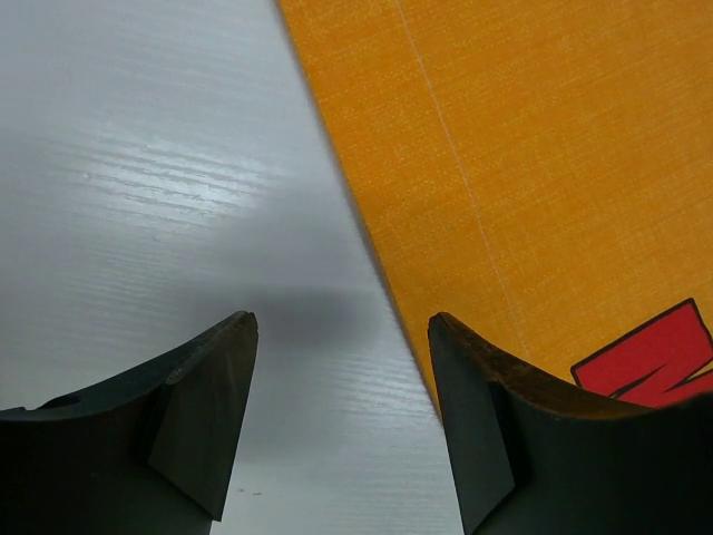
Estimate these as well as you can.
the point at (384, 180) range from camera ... 18 centimeters
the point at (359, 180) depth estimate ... 17 centimeters
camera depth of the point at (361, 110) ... 17 centimeters
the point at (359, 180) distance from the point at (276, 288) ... 5 centimeters
